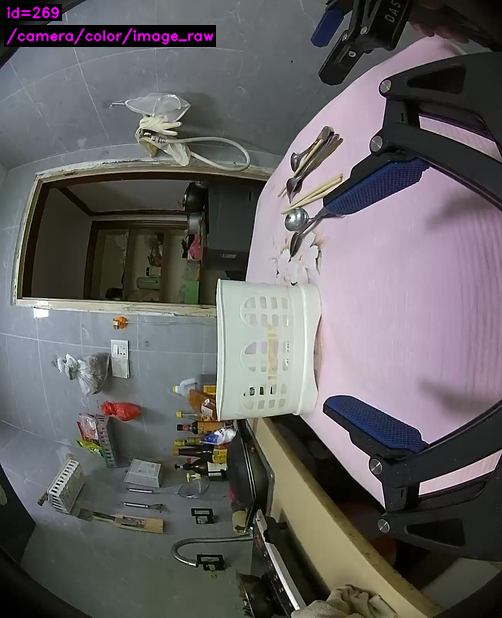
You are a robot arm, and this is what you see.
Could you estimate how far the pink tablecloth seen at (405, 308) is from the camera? 6.3 inches
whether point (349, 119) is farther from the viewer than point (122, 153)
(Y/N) N
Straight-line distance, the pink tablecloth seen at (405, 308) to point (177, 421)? 42.8 inches
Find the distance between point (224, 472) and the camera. 24.4 inches
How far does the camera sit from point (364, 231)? 8.4 inches
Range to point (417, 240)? 5.8 inches
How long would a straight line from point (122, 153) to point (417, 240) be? 51.7 inches
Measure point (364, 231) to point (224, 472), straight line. 30.0 inches
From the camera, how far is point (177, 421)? 38.1 inches
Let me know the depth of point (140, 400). 36.4 inches
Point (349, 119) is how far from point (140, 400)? 46.4 inches
